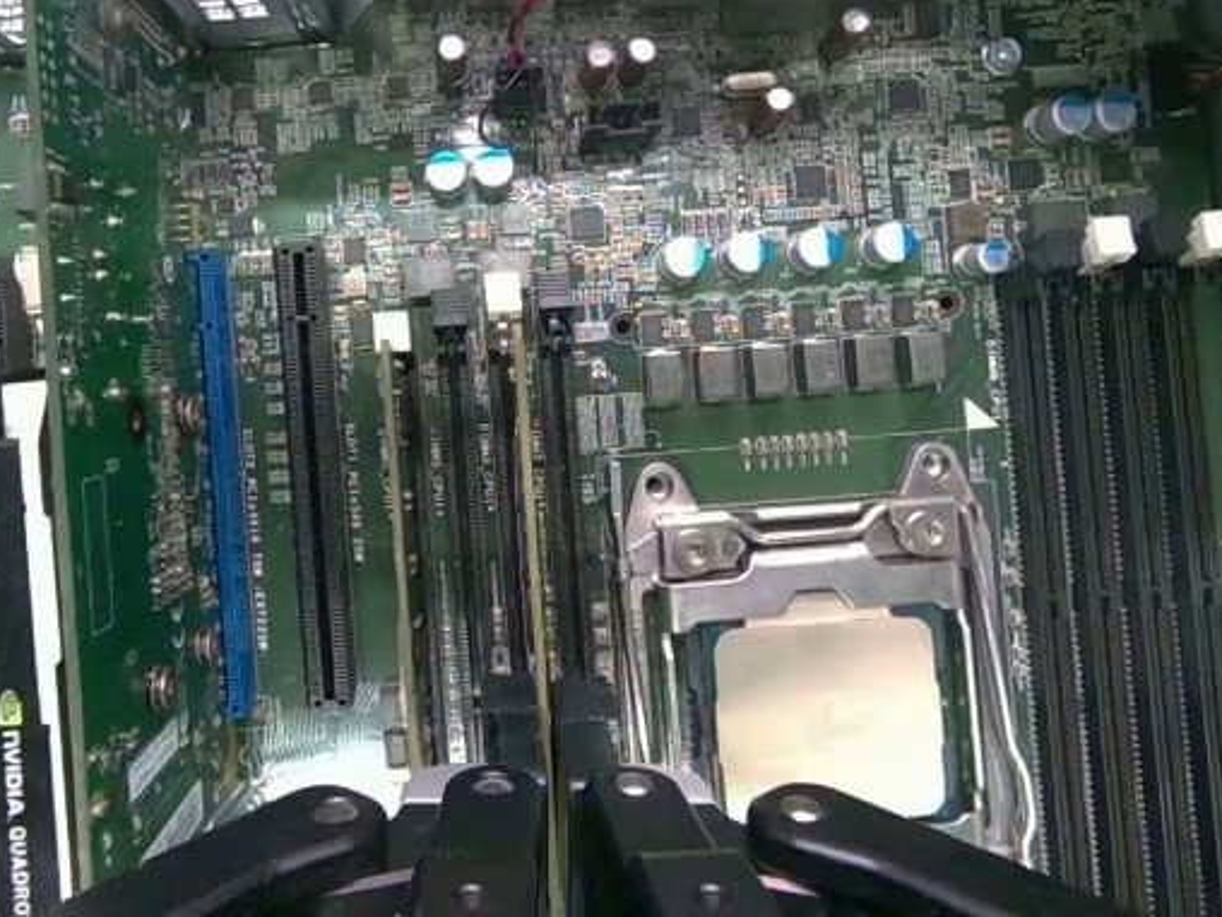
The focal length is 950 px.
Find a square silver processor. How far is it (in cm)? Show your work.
Pixel: (828, 689)
Endpoints: (715, 709), (941, 706)
Span in pixels = √((941 - 715)² + (709 - 706)²) = 226 px
Real span ≈ 4.4 cm
Distance from the camera = focal length · real span / span in pixels = 950 · 4.4 / 226 = 18.5 cm
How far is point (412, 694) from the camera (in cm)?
18.3
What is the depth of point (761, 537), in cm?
18.6
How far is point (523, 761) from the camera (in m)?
0.129
